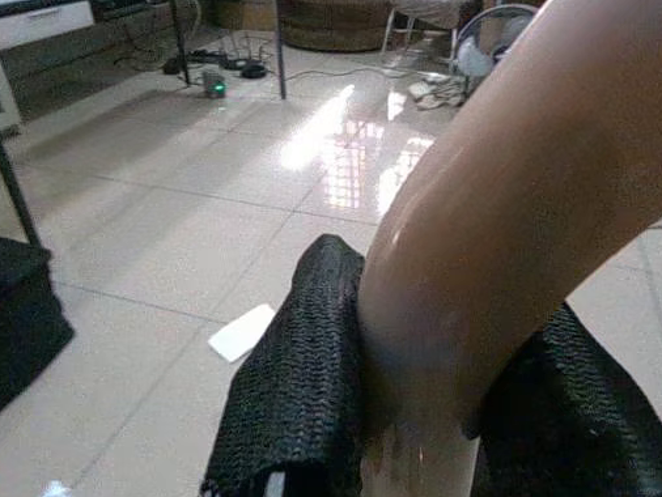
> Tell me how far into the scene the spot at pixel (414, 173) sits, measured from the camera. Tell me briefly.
6.4 cm or so.
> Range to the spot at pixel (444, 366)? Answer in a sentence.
I'd say 6.4 cm.
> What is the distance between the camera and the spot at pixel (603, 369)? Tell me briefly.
6.0 cm or so.
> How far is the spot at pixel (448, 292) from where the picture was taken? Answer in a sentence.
The depth is 5.9 cm.
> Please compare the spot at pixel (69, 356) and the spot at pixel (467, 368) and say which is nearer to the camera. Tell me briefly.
The spot at pixel (467, 368), by the look of it.
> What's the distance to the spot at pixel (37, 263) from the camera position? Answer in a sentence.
The camera is 106.2 cm from the spot at pixel (37, 263).
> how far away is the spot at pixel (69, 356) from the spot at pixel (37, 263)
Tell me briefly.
Best guess: 21.4 cm.
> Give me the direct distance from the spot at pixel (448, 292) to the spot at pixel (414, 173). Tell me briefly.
About 1.5 cm, straight-line.
